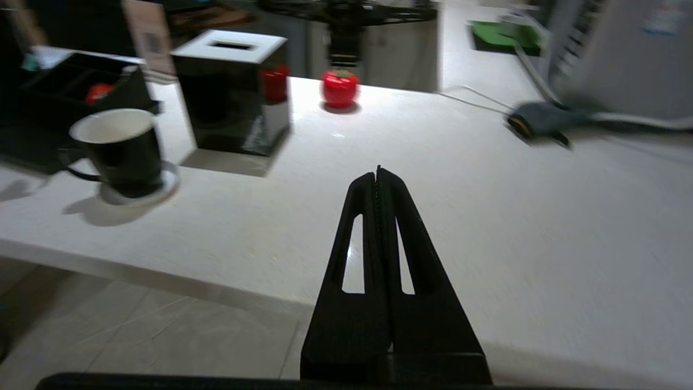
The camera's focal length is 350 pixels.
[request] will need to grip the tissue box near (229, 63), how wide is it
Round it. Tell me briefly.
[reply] Looks like 16 centimeters.
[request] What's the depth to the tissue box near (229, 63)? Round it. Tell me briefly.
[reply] 47 centimeters.
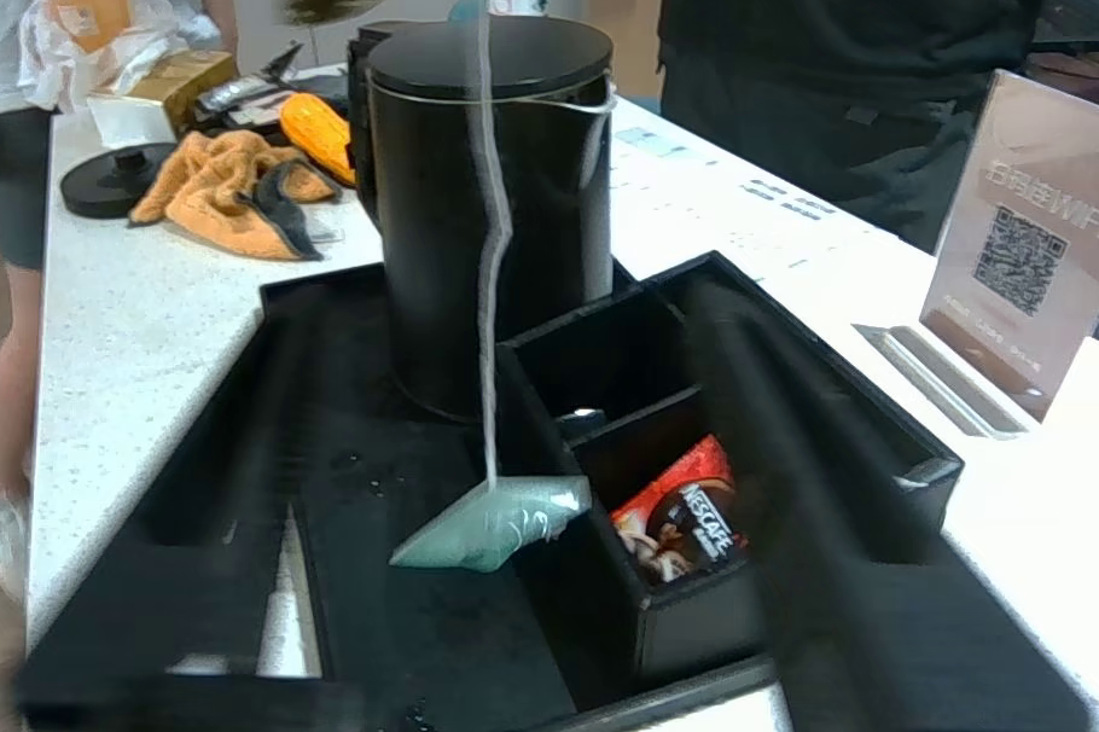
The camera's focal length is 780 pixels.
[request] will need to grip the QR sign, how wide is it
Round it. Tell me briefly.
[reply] Looks like 4 centimeters.
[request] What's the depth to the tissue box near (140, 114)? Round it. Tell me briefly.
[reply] 79 centimeters.
